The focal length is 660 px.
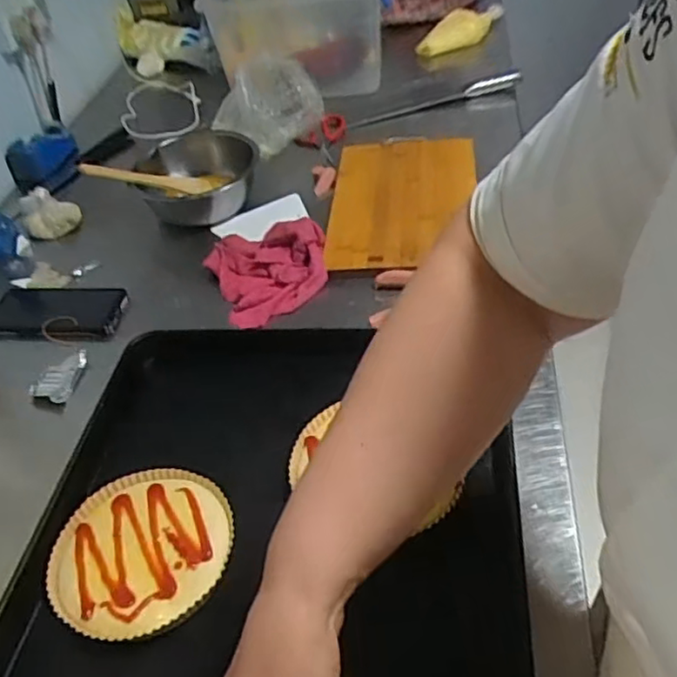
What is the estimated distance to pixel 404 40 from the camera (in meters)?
1.238

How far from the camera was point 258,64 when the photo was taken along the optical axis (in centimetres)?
94.3

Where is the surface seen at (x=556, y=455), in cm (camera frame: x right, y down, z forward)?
(19.0, 10.2, 57.4)

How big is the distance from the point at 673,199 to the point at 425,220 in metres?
0.625

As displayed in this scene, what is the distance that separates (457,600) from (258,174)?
674 mm

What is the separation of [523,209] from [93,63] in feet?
3.539

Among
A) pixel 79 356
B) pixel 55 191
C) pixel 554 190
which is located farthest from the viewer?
pixel 55 191

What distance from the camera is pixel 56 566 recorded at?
53.3 centimetres

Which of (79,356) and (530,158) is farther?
(79,356)

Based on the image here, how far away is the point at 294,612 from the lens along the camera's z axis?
31.8cm

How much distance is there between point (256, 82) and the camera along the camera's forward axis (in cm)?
95.4

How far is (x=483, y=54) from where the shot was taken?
120.7 cm

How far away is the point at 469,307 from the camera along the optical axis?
355 millimetres

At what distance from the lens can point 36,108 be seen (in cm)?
107.9

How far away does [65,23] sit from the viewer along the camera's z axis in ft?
3.682

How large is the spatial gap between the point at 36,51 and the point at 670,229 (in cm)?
114.5

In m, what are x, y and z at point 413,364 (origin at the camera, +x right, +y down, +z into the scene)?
(0.040, 0.014, 0.352)

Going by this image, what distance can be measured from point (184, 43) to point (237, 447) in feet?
3.427

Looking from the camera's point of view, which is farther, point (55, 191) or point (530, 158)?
point (55, 191)

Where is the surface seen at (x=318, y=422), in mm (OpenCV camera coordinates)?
(-18, 78, 615)

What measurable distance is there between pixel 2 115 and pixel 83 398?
603mm

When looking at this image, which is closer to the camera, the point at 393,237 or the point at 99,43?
the point at 393,237

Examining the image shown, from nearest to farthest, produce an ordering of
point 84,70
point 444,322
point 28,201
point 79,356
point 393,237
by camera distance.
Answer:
point 444,322, point 79,356, point 393,237, point 28,201, point 84,70
